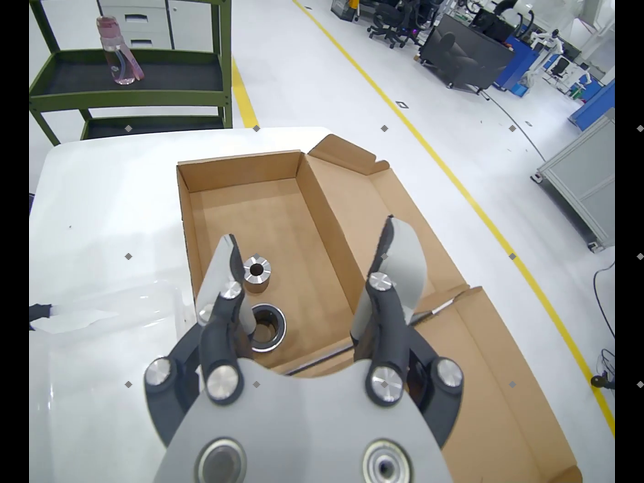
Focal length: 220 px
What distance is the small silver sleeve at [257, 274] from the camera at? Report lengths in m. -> 0.305 m
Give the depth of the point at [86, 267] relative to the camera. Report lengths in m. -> 0.292 m
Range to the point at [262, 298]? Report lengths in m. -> 0.321 m
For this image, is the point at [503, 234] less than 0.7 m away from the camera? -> No
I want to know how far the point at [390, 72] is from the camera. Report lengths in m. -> 2.296 m
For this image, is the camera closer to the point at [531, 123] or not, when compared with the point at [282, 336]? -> No
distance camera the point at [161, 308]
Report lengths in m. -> 0.288 m
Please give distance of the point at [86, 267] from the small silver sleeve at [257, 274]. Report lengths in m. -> 0.246 m
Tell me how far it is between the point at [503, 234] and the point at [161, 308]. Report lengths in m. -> 1.845 m
